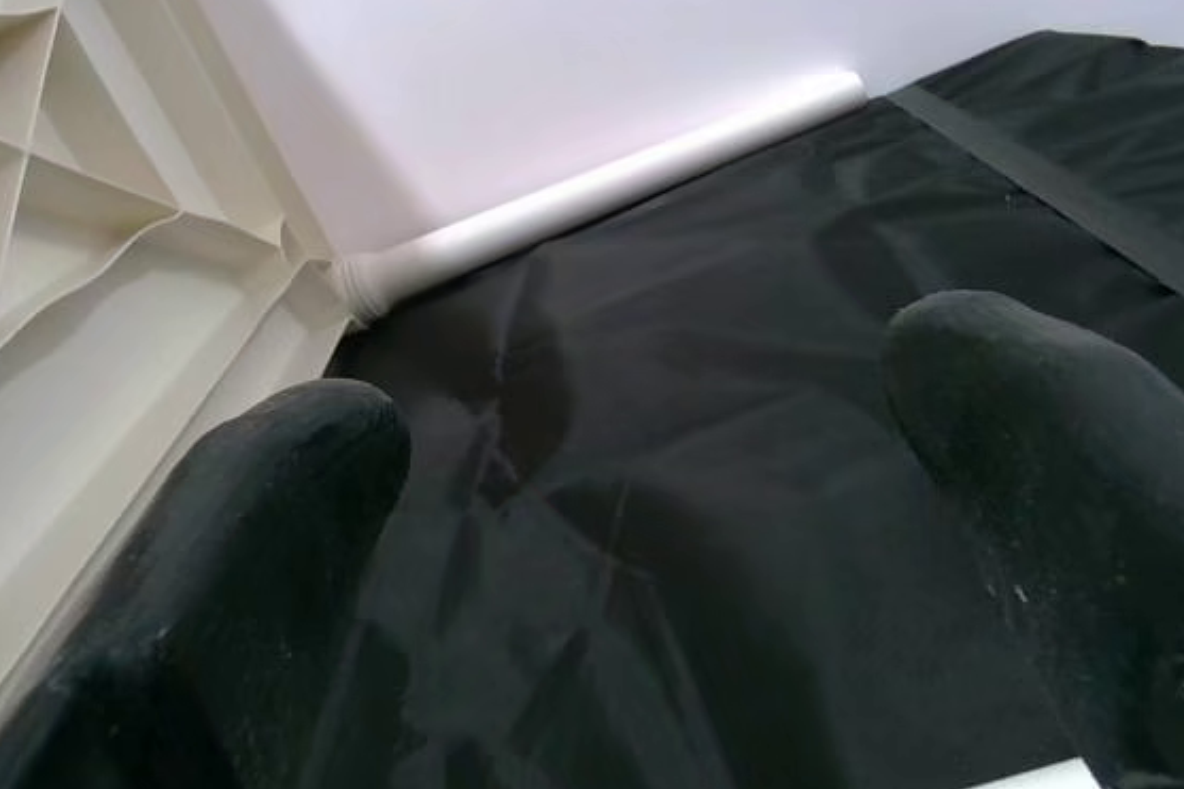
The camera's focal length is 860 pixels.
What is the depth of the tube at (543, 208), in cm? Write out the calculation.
Actual span: about 37.7 cm
Opposite edges: (345, 296), (853, 72)
Span in the image = sqrt((853 - 345)^2 + (296 - 72)^2) = 555 px
Distance = focal length * actual span / span in the image = 860 * 37.7 / 555 = 58.4 cm
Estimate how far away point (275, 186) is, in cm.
54.5
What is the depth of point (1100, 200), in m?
0.348
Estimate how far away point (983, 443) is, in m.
0.080
